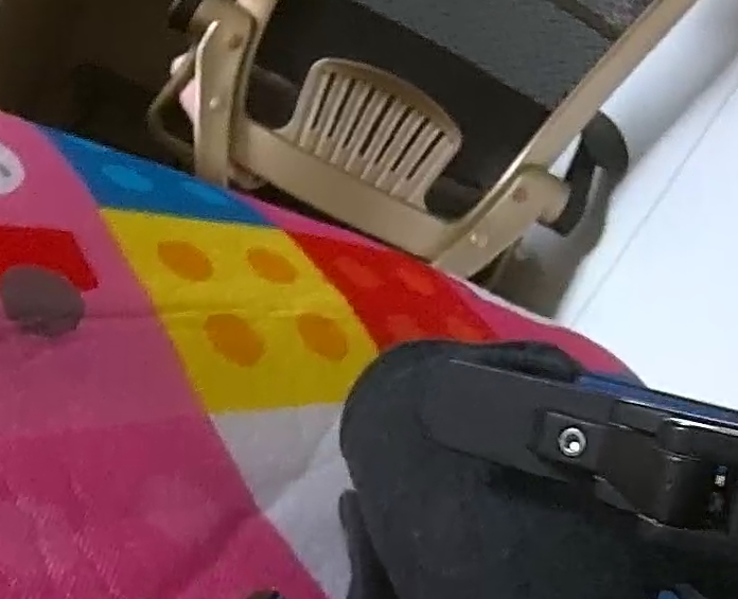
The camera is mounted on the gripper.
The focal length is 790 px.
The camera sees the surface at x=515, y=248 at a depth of 1036 mm.
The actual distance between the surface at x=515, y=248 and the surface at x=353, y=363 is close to 776 mm.
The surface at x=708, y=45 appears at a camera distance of 918 mm.
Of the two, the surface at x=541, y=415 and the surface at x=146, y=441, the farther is the surface at x=146, y=441.
